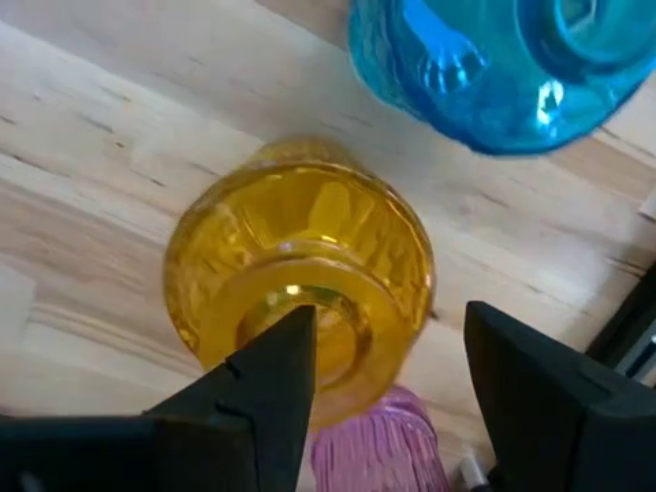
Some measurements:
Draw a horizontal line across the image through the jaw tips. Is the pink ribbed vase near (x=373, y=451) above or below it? In the image, the pink ribbed vase near (x=373, y=451) is below the jaw tips.
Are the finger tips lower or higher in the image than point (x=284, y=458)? The finger tips are higher in the image.
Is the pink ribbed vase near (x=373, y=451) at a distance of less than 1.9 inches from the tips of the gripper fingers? No.
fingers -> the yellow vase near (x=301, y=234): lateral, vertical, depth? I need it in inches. 1 inch left / 1 inch up / 0 inches forward.
